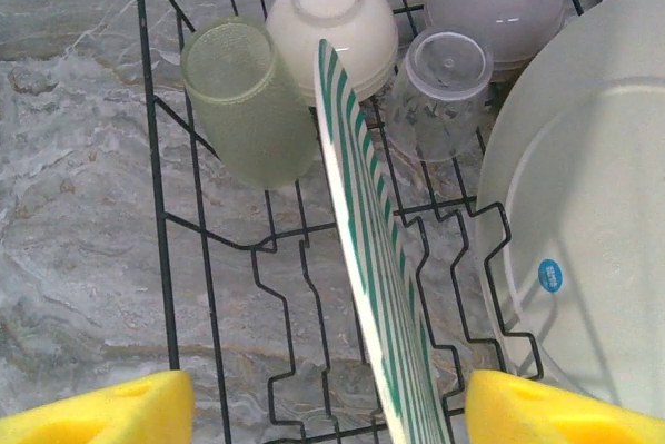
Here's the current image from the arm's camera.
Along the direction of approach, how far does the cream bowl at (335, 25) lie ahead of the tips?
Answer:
That'd be 28 centimetres.
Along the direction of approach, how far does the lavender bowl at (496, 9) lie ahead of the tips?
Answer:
That'd be 28 centimetres.
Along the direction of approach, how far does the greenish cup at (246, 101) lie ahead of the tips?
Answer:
That'd be 19 centimetres.
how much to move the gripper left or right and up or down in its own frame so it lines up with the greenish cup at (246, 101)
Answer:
It's 5 centimetres to the left and 3 centimetres up in the gripper's frame.
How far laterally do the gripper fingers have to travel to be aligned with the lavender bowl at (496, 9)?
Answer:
Should be 12 centimetres to the right.
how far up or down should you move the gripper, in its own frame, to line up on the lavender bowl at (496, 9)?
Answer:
Go 8 centimetres up.
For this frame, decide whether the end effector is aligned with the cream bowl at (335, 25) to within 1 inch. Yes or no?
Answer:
No.
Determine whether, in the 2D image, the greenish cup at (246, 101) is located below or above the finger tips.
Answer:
The greenish cup at (246, 101) appears above the finger tips in the 2D image.
